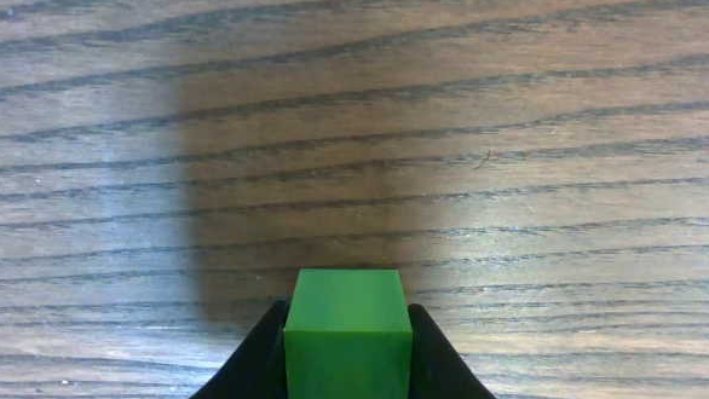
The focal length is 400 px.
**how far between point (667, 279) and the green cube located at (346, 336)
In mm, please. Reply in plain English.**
A string stretched from point (667, 279) to the green cube located at (346, 336) would measure 91 millimetres.

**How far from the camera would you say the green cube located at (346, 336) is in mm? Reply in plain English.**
The green cube located at (346, 336) appears at a camera distance of 77 millimetres.

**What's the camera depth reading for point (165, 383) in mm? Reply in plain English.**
Point (165, 383) has a depth from the camera of 114 millimetres.

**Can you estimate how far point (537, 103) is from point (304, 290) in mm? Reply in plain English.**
As the crow flies, point (304, 290) to point (537, 103) is 70 millimetres.

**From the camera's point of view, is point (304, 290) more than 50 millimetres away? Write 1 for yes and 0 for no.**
1

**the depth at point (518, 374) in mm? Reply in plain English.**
Along the camera's viewing axis, point (518, 374) is 117 millimetres out.

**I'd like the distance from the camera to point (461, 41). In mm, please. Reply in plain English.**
From the lens, point (461, 41) is about 91 millimetres away.

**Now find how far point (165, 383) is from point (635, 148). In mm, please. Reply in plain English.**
In the real scene, point (635, 148) and point (165, 383) are separated by 142 millimetres, point to point.

